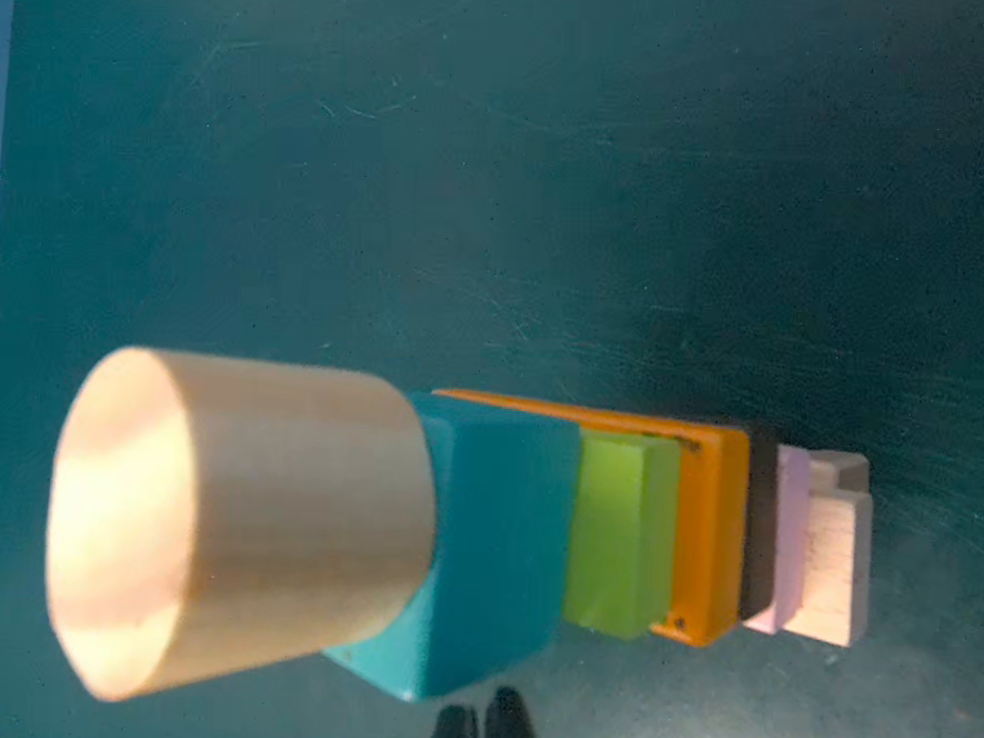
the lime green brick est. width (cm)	1.4
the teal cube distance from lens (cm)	9.2
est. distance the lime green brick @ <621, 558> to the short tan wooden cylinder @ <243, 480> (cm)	5.7
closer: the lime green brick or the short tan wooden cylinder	short tan wooden cylinder
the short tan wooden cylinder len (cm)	4.1
